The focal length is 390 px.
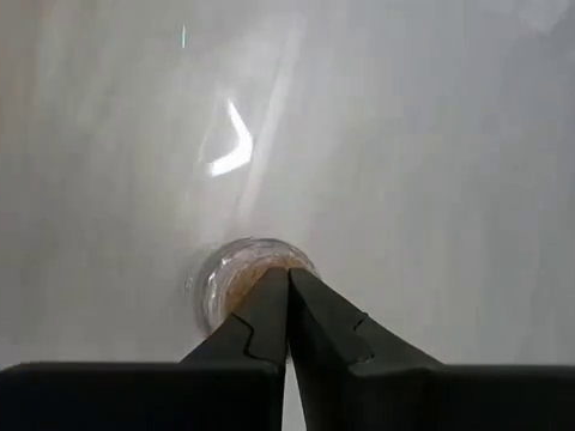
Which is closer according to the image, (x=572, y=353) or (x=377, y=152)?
(x=377, y=152)

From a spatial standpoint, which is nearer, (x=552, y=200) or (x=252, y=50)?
(x=252, y=50)

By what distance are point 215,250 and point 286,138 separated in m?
0.054

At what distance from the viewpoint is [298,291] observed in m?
0.087

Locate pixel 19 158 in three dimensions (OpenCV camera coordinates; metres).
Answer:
(-0.092, -0.020, 0.125)

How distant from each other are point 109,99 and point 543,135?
20.2cm

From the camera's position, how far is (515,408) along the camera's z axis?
0.123 ft

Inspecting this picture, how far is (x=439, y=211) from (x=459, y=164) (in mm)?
24

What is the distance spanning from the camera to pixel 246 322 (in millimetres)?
71

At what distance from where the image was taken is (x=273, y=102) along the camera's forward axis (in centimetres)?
15.6

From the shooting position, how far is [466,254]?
185 mm

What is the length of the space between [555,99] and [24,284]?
0.825 ft

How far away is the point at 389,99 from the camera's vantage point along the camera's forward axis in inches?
6.86

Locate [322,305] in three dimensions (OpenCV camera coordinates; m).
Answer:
(0.007, 0.018, 0.080)

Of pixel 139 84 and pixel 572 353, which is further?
pixel 572 353

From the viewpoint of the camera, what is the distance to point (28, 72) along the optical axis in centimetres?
12.7

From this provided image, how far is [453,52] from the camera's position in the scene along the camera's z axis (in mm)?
187
